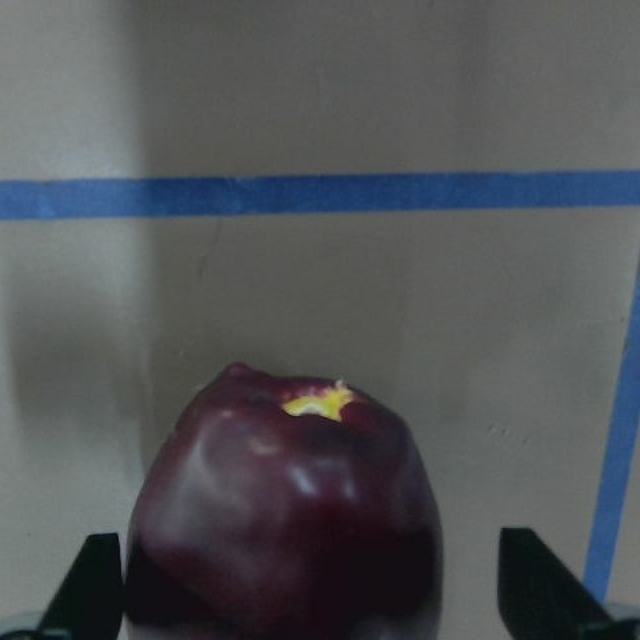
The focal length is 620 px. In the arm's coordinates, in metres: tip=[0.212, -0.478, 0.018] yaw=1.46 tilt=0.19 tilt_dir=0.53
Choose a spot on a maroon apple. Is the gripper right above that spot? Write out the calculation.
Maroon apple: at (283, 492)
Going straight down, the gripper lands at: (306, 544)
Error right in the image ≈ -0.007 m
Error up in the image ≈ 0.023 m
Image right, in the arm's axes = (cos(yaw), sin(yaw)) = (cos(1.46), sin(1.46)) = (0.111, 0.994)
Image up, in the arm's axes = (-sin(yaw), cos(yaw)) = (-0.994, 0.111)
Move = error right × image right + error up × image up = -0.007 × (0.111, 0.994) + 0.023 × (-0.994, 0.111) = (-0.024, -0.004) m
New position = tip + move = (0.212, -0.478) + (-0.024, -0.004) = (0.188, -0.482) m
Length of the move = √((-0.024)² + (-0.004)²) = 0.024 m
Lined up (within 0.02 m)? 0.024 ≥ 0.02, so no
